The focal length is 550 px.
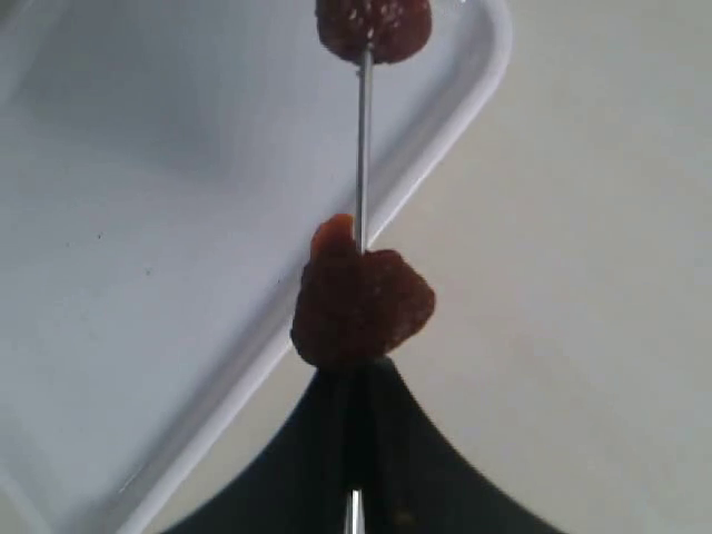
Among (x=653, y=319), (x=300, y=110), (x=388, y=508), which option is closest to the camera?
(x=388, y=508)

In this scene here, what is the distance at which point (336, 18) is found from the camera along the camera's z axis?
107 millimetres

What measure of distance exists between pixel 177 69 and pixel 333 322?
6.28 inches

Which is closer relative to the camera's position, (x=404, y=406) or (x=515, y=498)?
(x=404, y=406)

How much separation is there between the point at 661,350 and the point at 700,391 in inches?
0.58

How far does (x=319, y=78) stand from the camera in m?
0.201

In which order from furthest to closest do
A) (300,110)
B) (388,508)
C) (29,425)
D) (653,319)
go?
(29,425), (300,110), (653,319), (388,508)

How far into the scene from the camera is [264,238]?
0.202m

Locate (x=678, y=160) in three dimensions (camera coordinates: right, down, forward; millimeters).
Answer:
(97, -25, 167)

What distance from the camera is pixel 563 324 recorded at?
17.1 cm

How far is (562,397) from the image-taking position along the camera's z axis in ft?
0.555

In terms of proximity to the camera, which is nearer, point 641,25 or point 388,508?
point 388,508

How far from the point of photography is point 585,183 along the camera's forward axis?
17.4cm

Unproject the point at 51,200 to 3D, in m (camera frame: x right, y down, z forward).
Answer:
(-0.127, -0.019, 0.232)

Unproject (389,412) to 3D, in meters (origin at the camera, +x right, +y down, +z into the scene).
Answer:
(0.006, 0.028, 0.091)

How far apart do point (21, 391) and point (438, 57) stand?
21.1 cm

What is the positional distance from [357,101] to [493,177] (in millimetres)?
55

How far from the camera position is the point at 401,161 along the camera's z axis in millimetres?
188

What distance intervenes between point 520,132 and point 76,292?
18.2 centimetres

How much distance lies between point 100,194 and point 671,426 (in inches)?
8.60

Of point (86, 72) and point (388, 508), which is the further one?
point (86, 72)

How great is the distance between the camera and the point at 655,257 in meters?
0.166

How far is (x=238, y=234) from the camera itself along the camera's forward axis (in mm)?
205
